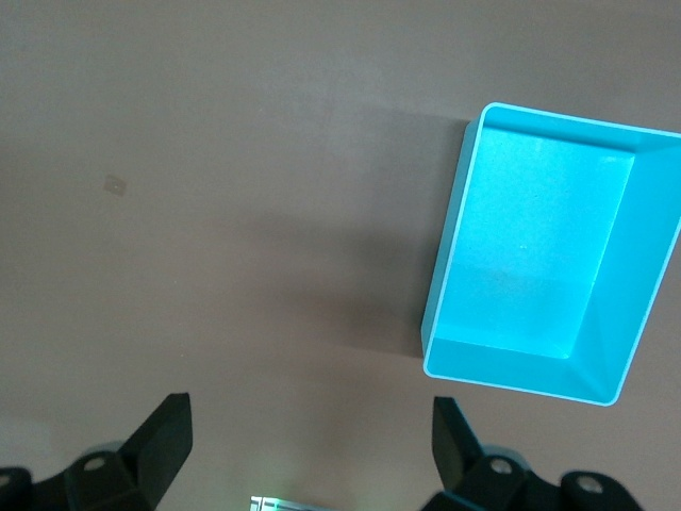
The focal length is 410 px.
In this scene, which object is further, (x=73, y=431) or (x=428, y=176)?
(x=73, y=431)

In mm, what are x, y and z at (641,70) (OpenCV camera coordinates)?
(363, -227, 498)

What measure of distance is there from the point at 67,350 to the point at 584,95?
81.2 centimetres

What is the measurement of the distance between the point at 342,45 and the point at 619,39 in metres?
0.335

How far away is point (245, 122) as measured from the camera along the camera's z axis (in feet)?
1.759

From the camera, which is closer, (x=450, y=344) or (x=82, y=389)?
(x=450, y=344)

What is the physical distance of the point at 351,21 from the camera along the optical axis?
50.2 cm

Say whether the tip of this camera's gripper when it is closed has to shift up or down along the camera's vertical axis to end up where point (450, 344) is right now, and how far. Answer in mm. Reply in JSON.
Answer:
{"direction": "down", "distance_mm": 64}

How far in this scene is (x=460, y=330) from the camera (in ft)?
1.936

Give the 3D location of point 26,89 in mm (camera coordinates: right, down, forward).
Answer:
(-421, -222, 542)

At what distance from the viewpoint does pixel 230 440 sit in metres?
0.650

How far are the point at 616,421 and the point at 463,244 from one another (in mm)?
362

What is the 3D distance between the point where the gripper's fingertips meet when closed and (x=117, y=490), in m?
0.080

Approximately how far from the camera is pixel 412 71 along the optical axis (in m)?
0.511

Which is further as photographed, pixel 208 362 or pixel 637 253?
pixel 208 362

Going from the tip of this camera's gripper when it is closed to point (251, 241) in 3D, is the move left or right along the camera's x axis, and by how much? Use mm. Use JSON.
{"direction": "left", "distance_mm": 116}

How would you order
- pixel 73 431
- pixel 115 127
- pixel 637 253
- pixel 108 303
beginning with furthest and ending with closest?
pixel 73 431 → pixel 108 303 → pixel 115 127 → pixel 637 253

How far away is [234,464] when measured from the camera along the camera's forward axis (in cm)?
66.2

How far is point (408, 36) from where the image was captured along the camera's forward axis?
19.77 inches

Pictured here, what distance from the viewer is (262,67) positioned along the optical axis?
20.43 inches

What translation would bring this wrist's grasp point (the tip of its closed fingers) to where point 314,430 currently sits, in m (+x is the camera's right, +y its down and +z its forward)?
(-0.034, 0.210, 0.475)

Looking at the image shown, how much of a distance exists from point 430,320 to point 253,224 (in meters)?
0.269

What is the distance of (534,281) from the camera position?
1.862 feet

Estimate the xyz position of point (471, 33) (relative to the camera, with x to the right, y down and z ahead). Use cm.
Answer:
(15.7, -27.2, 49.8)

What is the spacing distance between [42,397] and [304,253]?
1.611ft

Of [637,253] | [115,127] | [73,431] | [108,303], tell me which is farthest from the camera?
[73,431]

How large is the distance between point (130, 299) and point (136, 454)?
1.814ft
